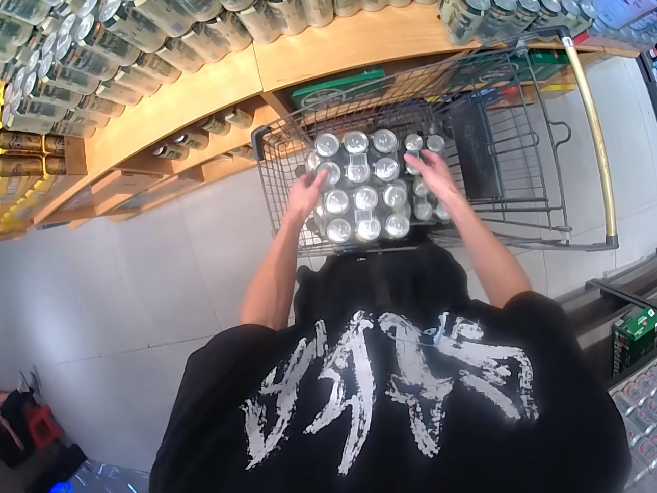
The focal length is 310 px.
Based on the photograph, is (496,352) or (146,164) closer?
(496,352)

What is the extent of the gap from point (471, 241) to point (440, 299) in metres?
0.11

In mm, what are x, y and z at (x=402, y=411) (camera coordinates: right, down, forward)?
(63, 143, 238)

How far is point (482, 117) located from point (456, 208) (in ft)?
1.15

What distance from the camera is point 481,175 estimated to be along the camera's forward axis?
738 mm

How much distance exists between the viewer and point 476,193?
2.534 feet

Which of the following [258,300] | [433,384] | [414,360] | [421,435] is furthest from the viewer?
[258,300]

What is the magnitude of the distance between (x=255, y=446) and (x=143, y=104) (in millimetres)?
818

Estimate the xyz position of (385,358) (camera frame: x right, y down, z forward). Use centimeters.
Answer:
(5.9, 11.8, 31.1)

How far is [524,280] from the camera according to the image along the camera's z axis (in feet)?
1.35

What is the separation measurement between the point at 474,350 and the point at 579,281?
4.809ft

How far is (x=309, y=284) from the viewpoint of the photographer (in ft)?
2.01

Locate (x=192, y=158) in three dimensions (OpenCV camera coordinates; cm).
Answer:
(-48.9, -31.3, 101.2)

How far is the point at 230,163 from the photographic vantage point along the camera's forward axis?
131.8 cm

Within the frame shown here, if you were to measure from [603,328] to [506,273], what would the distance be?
3.387 ft

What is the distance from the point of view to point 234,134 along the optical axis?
987 millimetres

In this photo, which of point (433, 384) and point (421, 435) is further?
point (433, 384)

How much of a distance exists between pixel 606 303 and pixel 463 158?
1.27 meters

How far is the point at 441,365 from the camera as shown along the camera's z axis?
1.003ft

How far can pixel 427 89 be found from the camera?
76.2 centimetres

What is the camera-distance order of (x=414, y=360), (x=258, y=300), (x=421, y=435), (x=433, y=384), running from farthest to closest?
(x=258, y=300)
(x=414, y=360)
(x=433, y=384)
(x=421, y=435)

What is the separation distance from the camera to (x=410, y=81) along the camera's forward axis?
0.67 meters
